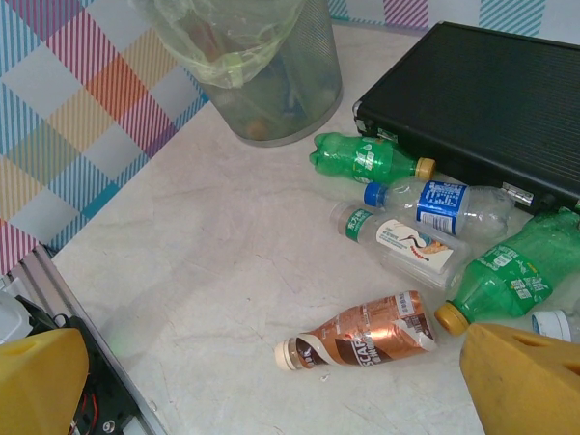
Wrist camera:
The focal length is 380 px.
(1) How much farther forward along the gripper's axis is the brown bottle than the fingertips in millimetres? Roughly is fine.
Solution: 202 millimeters.
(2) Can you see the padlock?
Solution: Nope.
